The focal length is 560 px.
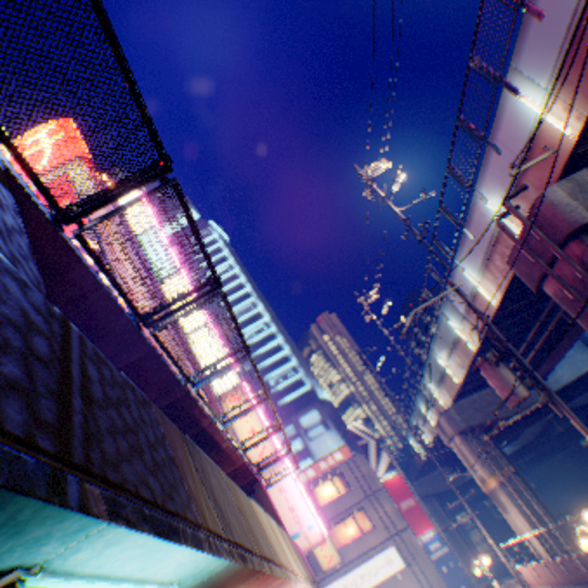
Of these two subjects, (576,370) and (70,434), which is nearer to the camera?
(70,434)

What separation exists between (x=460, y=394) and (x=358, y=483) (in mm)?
13798

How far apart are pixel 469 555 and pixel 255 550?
5715cm

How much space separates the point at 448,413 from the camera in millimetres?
36210

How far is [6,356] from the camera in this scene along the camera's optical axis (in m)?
1.96

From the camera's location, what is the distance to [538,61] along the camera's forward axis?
14.6 m

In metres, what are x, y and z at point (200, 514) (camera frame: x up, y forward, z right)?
(-1.59, 4.27, -0.73)

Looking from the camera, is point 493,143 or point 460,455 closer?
point 493,143

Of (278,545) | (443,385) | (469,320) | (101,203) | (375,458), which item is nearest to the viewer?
(101,203)

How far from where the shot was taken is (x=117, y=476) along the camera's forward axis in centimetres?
264

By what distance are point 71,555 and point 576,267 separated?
16743mm

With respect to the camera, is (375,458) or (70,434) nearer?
(70,434)

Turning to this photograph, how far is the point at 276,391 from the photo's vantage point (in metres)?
79.1

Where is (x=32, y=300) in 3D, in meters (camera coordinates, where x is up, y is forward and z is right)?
(-0.03, 2.62, -1.31)

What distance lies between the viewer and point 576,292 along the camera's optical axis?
1766 centimetres

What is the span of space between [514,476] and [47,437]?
119 ft

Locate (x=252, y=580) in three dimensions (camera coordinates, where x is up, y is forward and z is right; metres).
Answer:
(-3.14, 6.66, -0.54)

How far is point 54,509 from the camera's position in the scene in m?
1.90

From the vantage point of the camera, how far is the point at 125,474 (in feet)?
9.20

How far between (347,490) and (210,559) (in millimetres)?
44196

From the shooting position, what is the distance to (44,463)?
193 cm

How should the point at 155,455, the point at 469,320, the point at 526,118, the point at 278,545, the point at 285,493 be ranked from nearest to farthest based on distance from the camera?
the point at 155,455, the point at 278,545, the point at 526,118, the point at 285,493, the point at 469,320

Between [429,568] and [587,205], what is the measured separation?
3496cm
